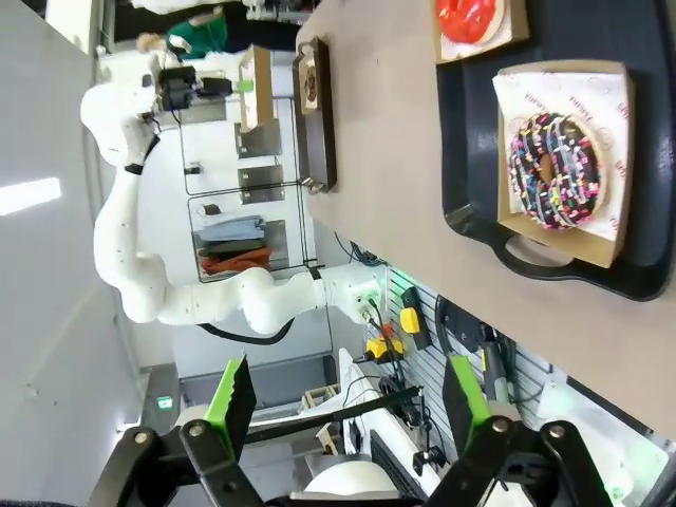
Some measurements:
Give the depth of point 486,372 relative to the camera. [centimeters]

About 60.3 centimeters from the camera.

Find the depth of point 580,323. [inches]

11.8 inches, roughly.

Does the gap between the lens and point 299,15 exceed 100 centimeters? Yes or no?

yes

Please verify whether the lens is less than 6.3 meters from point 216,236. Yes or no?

yes

